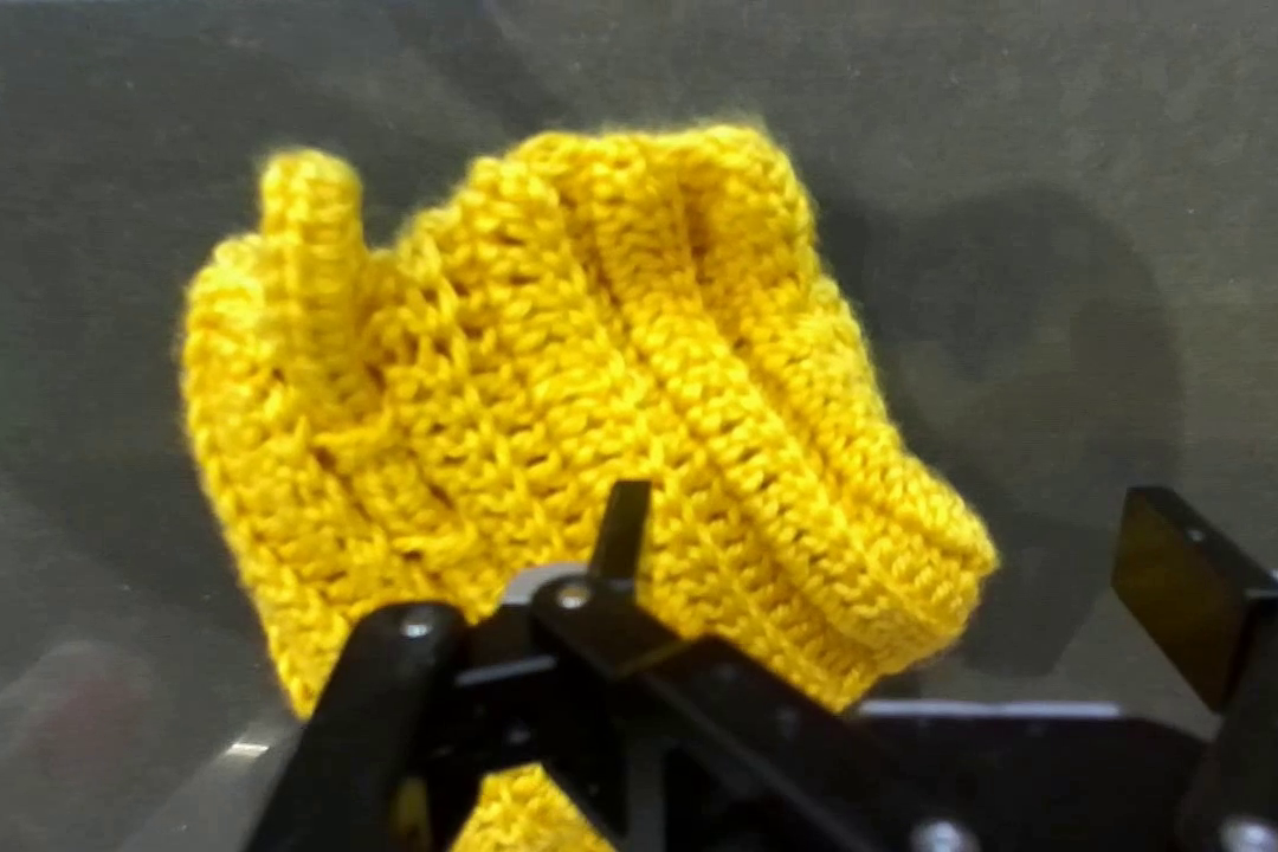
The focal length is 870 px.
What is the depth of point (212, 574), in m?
0.241
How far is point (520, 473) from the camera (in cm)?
17.2
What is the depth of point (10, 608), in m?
0.247
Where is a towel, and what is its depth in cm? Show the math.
Location: (529, 391)
Opposite edges: (191, 443), (885, 412)
Size in the image = sqrt((885 - 191)^2 + (443 - 412)^2) = 695 px
Actual size: about 14.4 cm
Depth = focal length * actual size / size in the image = 870 * 14.4 / 695 = 18.0 cm
